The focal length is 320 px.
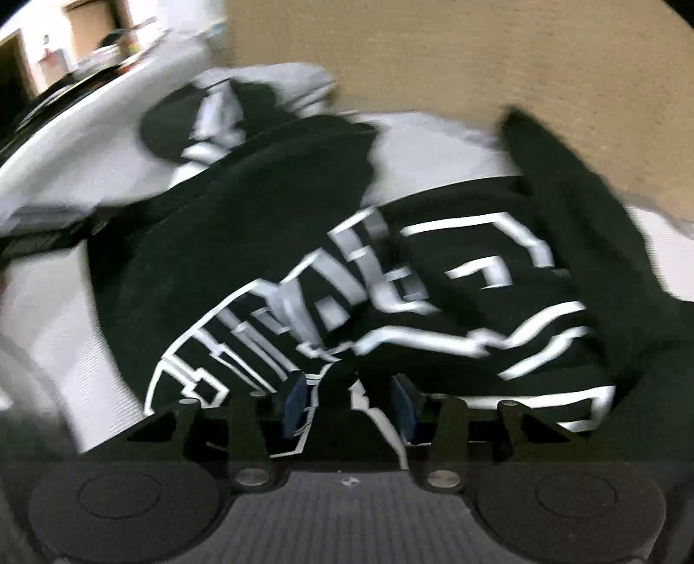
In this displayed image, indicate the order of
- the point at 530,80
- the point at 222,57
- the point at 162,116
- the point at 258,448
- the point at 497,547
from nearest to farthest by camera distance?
the point at 497,547
the point at 258,448
the point at 530,80
the point at 162,116
the point at 222,57

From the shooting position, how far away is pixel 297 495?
47 millimetres

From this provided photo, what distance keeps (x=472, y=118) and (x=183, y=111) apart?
0.349m

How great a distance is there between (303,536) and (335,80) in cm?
49.1

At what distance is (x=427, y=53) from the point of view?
29.0 cm

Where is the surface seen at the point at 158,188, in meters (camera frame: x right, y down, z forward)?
(-0.237, -0.144, 0.323)

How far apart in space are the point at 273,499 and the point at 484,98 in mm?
401

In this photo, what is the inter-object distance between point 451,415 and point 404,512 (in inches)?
1.41

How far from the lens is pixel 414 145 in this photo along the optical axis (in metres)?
0.319

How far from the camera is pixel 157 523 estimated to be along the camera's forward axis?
1.35 inches

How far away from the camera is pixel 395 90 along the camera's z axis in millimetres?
344

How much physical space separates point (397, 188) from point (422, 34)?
22.5 cm

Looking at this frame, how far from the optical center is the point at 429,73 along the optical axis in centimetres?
30.6

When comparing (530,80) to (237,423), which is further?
(530,80)

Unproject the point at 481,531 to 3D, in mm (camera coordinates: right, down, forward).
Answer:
(20, 34, 37)

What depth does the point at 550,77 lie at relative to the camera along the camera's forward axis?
229 millimetres

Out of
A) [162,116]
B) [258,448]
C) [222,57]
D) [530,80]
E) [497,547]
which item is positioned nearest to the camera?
[497,547]

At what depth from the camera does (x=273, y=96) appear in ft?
1.106

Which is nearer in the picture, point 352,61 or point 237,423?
point 237,423

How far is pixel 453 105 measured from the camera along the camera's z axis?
0.315 m

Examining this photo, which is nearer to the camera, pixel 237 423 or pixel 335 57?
pixel 237 423

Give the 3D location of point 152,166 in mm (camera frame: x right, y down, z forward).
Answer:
(-281, -196, 357)

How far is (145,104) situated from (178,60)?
0.341 feet
